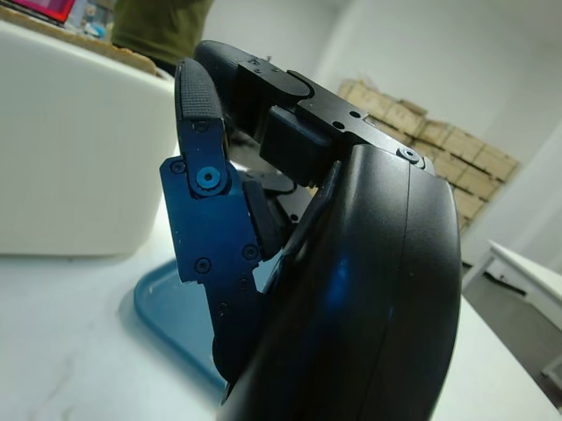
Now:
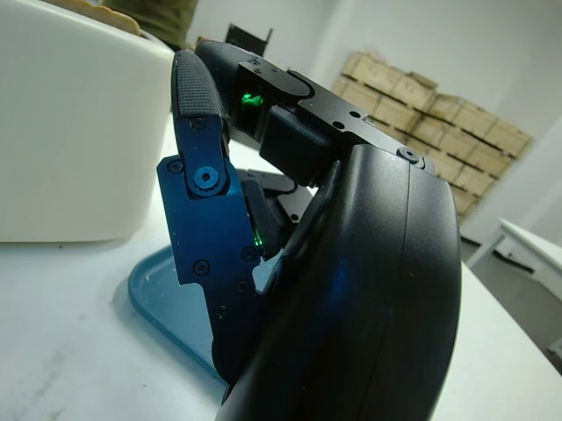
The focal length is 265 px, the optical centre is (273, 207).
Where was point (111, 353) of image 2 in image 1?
[117, 359]
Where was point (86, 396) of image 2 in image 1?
[94, 397]
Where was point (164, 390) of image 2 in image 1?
[166, 395]
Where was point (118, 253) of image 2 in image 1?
[124, 266]
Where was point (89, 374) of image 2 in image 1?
[97, 378]
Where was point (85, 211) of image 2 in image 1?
[97, 226]
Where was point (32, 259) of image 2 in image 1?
[44, 269]
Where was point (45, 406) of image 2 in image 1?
[56, 406]
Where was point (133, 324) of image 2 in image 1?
[137, 333]
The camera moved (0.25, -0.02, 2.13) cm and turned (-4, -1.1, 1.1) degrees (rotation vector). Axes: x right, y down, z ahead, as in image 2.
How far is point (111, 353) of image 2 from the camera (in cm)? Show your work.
In image 1: (117, 359)
Lens distortion: small
Corrected for the turn = (117, 359) rotated by (4, 1.1, -1.1) degrees = (132, 337)
Shift in x = 132 - 111 = 21 px
Pixels from centre = 132 - 273 = -141 px
Depth = (focal length × move right - pixels from centre × move ahead) / shift = (265 × 0.25 - (-141) × 2.13) / 21 = (66.25 - (-300.33)) / 21 = 366.58 / 21 = 17.5 cm
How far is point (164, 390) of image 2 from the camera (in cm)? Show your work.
In image 1: (166, 395)
Lens distortion: small
Corrected for the turn = (166, 395) rotated by (4, 1.1, -1.1) degrees = (180, 369)
Shift in y = 369 - 390 = -21 px
Pixels from centre = 369 - 207 = 162 px
Depth = (focal length × move down - pixels from centre × move ahead) / shift = (265 × (-0.02) - 162 × 2.13) / (-21) = (-5.3 - 345.06) / (-21) = -350.36 / (-21) = 16.7 cm
